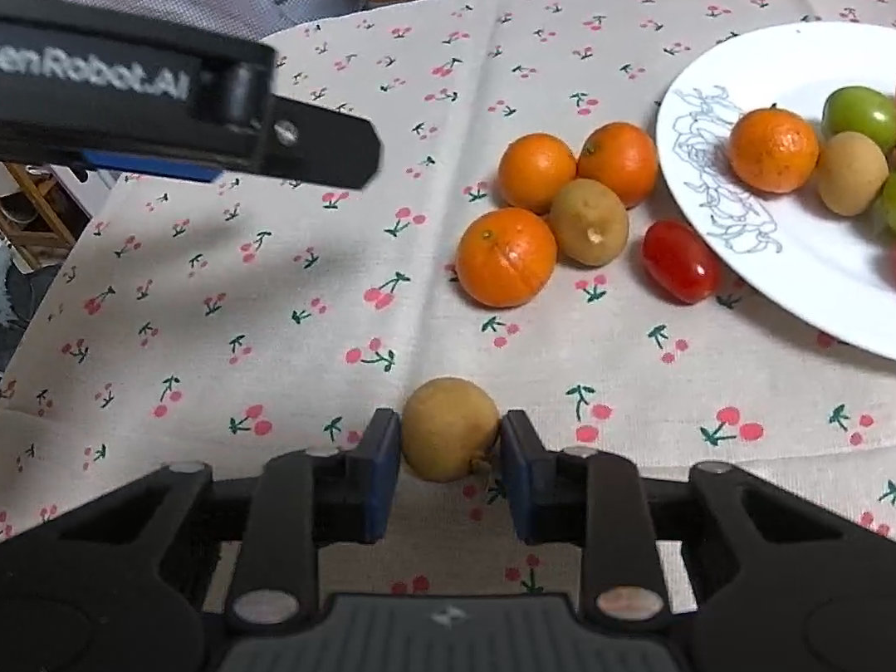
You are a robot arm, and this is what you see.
In this shot, the vertical image direction of the green fruit @ (854, 109) with respect to the red tomato @ (683, 266) is up.
To be horizontally centred in the photo, the green fruit @ (854, 109) would need to move left.
the on-screen vertical direction for getting the white plate @ (821, 266) to the green fruit @ (854, 109) is up
To reach the white plate @ (821, 266), the orange @ (507, 247) would have to move horizontally in the image, toward the right.
